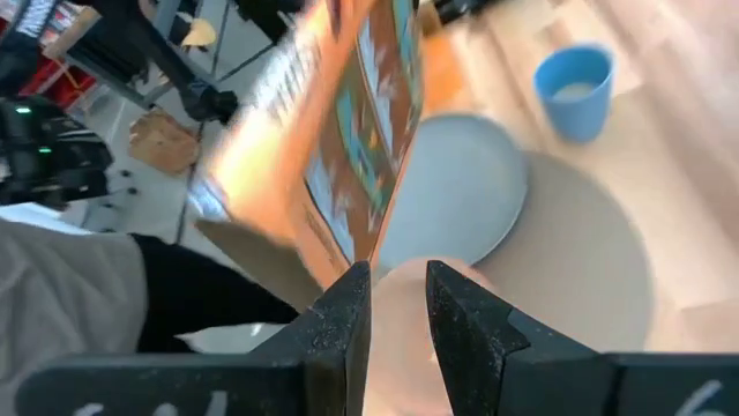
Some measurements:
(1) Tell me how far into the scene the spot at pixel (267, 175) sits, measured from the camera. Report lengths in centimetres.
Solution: about 16.7 centimetres
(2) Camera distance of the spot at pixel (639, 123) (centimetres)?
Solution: about 45.3 centimetres
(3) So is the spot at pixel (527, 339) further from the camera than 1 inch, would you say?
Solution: yes
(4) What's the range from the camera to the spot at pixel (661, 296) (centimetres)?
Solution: about 37.1 centimetres
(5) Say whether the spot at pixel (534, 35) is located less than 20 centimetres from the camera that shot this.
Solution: no
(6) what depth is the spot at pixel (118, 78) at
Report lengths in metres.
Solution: about 2.920 metres
